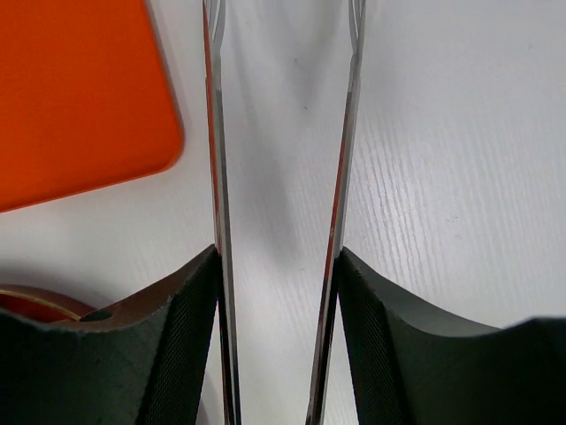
Operator: Which side of the metal tweezers at (218, 174) do I put my fingers on to slide it farther from the gripper, left or right, in the camera view?
Robot: right
Operator: If the orange lid at (89, 119) and the metal tweezers at (218, 174) were swept leftward together in the camera's view, which of the metal tweezers at (218, 174) or the orange lid at (89, 119) would be at the back, liable to be bumped from behind?
Robot: the metal tweezers
